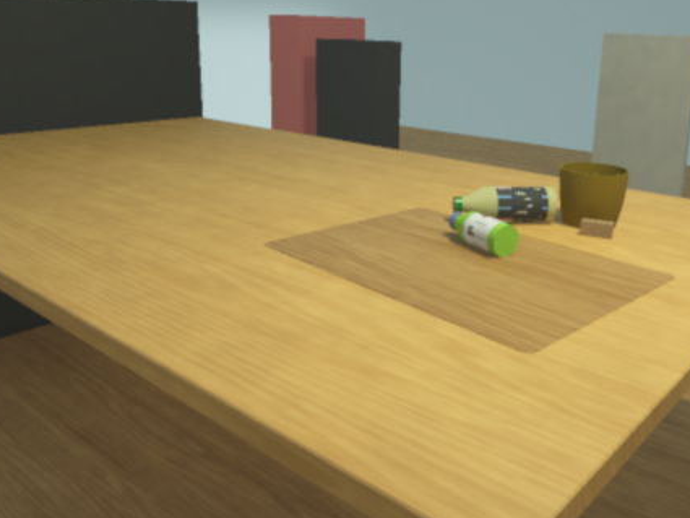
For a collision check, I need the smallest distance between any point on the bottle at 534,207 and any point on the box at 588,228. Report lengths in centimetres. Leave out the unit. 5.2
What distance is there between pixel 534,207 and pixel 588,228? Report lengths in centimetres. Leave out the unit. 9.9
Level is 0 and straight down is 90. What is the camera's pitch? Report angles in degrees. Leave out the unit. 19
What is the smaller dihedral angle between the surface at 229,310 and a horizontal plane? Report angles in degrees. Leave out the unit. 0
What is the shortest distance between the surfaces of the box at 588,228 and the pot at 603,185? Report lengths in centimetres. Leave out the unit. 1.5
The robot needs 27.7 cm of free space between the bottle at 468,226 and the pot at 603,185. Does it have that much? No.
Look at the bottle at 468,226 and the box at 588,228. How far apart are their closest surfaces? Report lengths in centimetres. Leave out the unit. 16.4
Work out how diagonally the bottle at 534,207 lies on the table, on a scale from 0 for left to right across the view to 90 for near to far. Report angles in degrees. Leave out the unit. 2
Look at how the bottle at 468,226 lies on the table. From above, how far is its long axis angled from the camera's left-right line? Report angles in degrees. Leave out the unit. 62
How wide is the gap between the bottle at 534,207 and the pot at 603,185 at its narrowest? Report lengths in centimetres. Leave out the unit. 1.1
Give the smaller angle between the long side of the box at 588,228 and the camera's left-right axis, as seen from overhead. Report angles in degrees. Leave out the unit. 30
